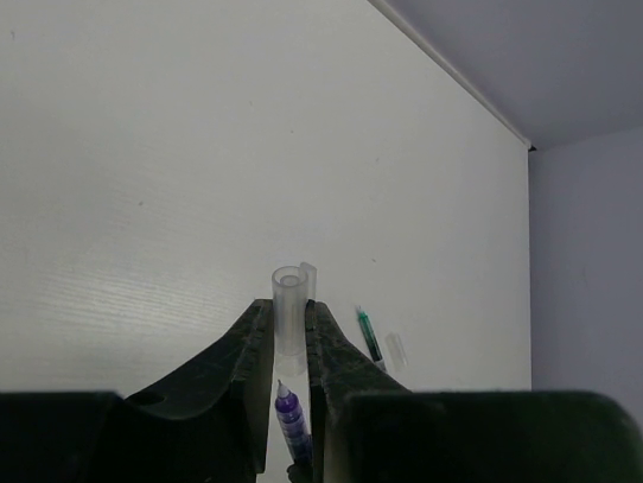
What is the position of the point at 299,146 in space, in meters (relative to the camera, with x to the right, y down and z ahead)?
(-0.022, -0.092, 0.454)

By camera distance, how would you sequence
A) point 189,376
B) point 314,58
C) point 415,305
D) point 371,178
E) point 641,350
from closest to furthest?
1. point 189,376
2. point 314,58
3. point 371,178
4. point 415,305
5. point 641,350

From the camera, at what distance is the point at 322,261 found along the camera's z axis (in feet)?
1.500

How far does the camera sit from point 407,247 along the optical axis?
56.8cm

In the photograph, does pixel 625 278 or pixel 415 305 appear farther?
pixel 625 278

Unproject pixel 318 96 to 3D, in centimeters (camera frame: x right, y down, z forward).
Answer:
(-0.3, -14.9, 48.4)

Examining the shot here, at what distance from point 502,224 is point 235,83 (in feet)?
1.769

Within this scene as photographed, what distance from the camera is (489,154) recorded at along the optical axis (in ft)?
2.534

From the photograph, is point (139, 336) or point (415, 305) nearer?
point (139, 336)

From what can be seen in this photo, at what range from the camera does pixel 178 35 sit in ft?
1.214

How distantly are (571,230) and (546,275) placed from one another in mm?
94

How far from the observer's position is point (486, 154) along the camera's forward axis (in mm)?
765

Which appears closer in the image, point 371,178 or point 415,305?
point 371,178

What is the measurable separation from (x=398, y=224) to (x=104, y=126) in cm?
34.6

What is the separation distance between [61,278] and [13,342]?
0.046m

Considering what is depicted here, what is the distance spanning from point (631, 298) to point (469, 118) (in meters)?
0.404

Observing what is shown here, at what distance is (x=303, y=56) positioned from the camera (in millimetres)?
474

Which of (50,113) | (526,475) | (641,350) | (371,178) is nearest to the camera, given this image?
(526,475)

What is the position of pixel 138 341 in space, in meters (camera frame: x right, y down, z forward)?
(-0.128, 0.069, 0.316)

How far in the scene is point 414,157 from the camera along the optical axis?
0.604 m

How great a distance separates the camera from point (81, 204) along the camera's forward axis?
0.300m

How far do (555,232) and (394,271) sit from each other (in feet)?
1.617

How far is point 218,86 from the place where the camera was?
1.288ft
